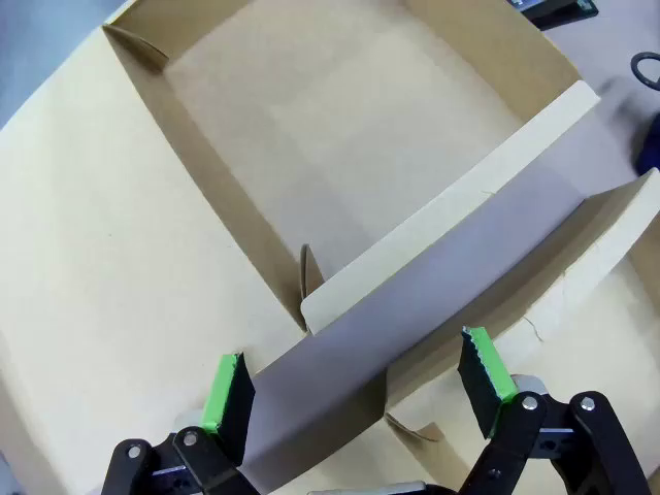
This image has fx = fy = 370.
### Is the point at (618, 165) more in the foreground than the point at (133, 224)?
Nope

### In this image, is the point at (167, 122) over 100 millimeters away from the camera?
Yep

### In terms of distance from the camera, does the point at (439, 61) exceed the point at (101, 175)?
Yep

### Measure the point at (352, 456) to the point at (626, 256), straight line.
234 millimeters

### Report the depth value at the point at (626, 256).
213 millimeters

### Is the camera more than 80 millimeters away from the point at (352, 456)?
Yep

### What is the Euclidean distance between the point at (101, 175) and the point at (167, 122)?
50 millimeters

